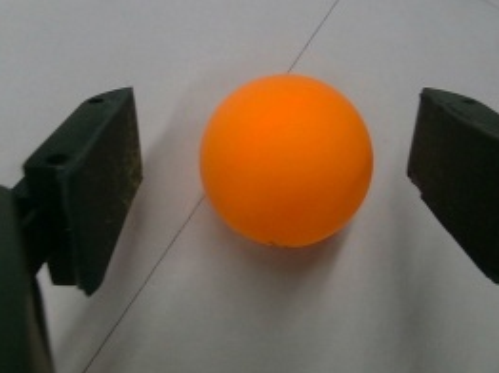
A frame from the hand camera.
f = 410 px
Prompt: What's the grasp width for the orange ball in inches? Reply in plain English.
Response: That'd be about 1.4 inches.

